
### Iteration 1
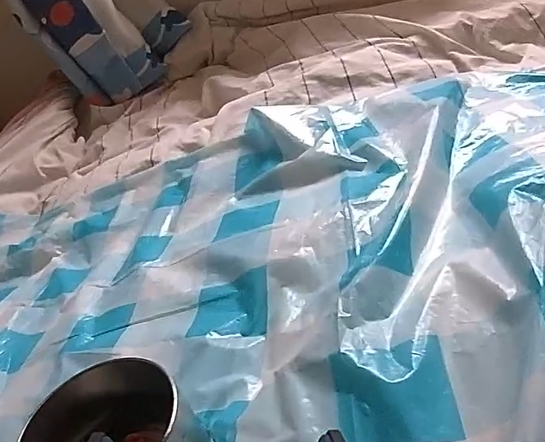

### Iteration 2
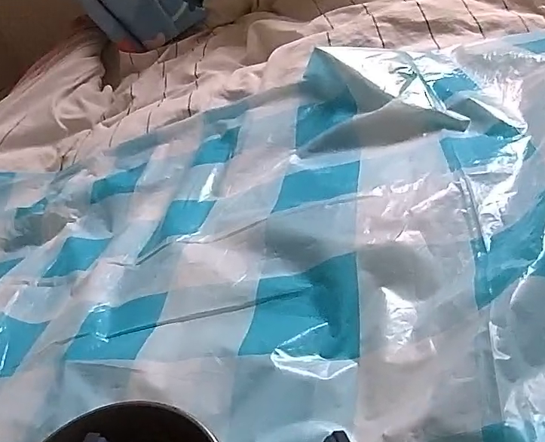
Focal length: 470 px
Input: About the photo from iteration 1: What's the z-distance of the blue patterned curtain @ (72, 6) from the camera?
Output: around 83.8 centimeters
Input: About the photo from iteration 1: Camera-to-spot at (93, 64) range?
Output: around 89.1 centimeters

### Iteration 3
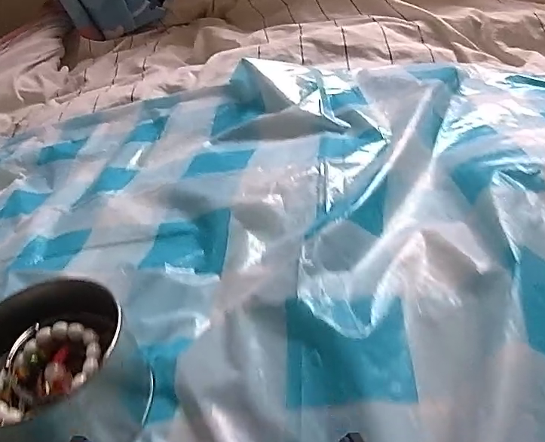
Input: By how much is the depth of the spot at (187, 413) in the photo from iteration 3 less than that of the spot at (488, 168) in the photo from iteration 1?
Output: 12.0 centimeters
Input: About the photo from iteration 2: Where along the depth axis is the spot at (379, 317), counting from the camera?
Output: around 19.8 centimeters
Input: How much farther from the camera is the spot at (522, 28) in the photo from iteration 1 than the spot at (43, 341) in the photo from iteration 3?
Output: 35.1 centimeters
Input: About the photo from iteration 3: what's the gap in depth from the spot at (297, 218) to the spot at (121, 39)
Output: around 56.3 centimeters
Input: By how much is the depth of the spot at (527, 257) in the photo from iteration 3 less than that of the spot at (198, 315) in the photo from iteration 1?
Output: 12.7 centimeters
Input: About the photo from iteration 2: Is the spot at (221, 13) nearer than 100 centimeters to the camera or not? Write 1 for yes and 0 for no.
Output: 1
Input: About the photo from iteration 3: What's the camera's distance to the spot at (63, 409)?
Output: around 15.7 centimeters
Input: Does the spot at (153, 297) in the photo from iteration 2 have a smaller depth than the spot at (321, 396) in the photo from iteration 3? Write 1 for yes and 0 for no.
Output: 0
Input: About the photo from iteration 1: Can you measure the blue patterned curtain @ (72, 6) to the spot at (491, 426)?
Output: around 99.7 centimeters
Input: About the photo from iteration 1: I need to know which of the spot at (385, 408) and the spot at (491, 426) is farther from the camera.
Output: the spot at (385, 408)
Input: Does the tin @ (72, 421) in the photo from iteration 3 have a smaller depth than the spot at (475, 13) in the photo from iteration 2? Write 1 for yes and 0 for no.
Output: 1
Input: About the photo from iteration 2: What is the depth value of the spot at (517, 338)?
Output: around 13.8 centimeters
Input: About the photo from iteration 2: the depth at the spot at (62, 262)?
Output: around 37.9 centimeters
